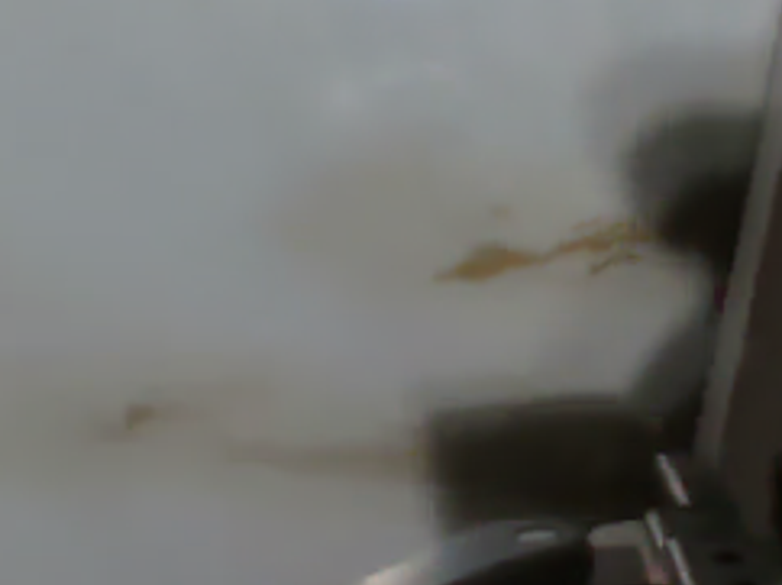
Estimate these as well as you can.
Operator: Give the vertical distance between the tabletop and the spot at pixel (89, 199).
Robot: approximately 0 mm
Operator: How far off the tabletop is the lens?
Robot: approximately 269 mm
